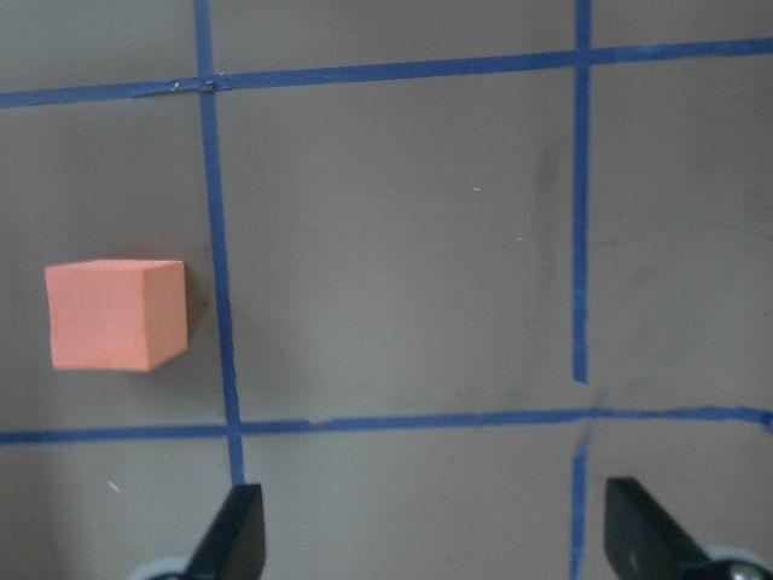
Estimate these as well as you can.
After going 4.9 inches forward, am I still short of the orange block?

yes

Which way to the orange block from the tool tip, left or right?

left

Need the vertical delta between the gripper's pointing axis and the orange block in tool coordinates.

1.0 inches up

